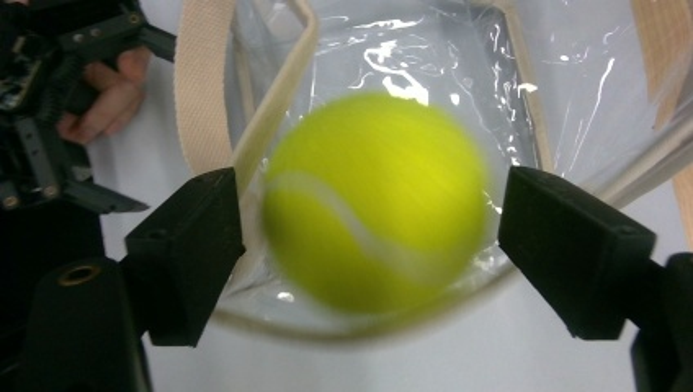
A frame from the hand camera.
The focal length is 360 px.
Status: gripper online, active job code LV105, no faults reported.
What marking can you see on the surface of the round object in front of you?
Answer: It has a pale, curved line running across it.
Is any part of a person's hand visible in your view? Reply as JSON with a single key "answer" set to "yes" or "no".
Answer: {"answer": "yes"}
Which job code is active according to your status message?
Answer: LV105
The spot at (85,154) closer than 4 in to the lens? Answer yes or no.
Answer: No.
Of the spot at (41,59) and the spot at (605,93), which one is farther from the camera?
Answer: The spot at (605,93).
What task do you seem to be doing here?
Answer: I seem to be putting a tennis ball into a clear bag or taking it out.
Please determine how far apart the cream handles @ (203,80) and the spot at (460,320) are. Roughly is fine.
Answer: 11 in.
Guess how far the cream handles @ (203,80) is from the lens. Roughly is fine.
Answer: 7 in.
